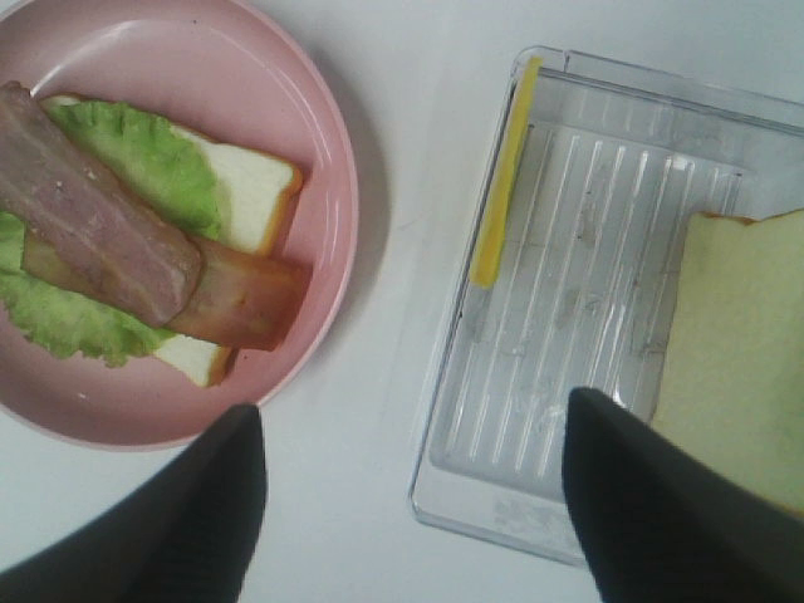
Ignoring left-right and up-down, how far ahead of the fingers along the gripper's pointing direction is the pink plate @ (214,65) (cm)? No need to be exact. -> 21 centimeters
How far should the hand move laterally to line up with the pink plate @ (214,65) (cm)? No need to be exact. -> 8 centimeters left
